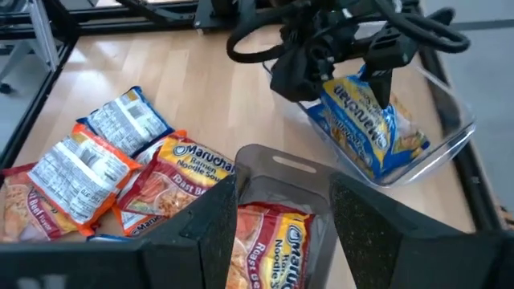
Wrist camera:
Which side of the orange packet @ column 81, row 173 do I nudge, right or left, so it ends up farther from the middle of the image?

Right.

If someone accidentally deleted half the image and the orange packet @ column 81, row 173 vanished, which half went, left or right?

Left.

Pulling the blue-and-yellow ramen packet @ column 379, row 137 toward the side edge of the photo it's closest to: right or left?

Right.

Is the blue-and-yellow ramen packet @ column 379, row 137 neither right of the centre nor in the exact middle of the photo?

No.

